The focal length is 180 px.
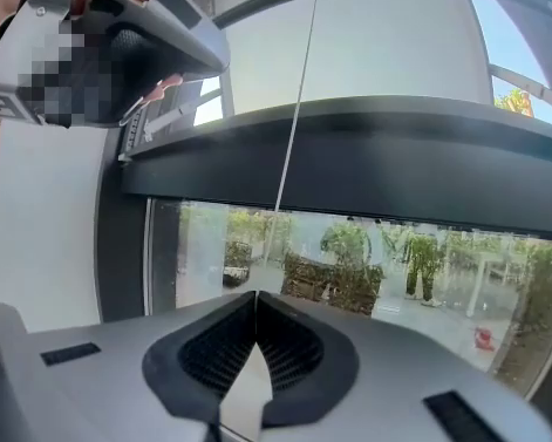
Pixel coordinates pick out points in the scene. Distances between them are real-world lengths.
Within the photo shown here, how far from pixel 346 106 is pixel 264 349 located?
0.616 feet

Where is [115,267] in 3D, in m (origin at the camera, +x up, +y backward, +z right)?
(-0.119, -0.315, -0.371)

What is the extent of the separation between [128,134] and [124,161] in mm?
59

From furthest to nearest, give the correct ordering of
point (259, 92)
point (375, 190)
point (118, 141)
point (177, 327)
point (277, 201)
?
point (259, 92)
point (118, 141)
point (277, 201)
point (375, 190)
point (177, 327)

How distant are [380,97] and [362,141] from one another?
0.140ft

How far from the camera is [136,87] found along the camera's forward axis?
0.084m

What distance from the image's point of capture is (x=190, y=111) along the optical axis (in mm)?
415

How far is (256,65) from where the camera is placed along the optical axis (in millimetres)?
449

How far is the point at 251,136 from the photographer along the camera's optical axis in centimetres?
16.6

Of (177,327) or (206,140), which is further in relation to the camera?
(206,140)

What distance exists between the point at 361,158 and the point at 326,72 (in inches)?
17.95

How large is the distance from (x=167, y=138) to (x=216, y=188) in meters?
0.120

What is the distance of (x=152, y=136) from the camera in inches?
12.94

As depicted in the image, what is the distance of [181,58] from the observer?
0.085m

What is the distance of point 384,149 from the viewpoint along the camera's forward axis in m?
0.123

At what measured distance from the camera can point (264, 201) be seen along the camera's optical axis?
0.561 ft

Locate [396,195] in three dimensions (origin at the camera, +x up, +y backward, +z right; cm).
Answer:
(1.8, -12.5, 9.4)

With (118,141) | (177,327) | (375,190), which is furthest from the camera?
(118,141)

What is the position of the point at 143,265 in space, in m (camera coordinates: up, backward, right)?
(-0.121, -0.377, -0.333)

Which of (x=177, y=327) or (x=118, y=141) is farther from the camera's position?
(x=118, y=141)

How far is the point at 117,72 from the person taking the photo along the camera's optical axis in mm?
70

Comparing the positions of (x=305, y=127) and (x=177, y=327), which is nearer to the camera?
(x=177, y=327)

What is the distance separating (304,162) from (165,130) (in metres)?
0.406
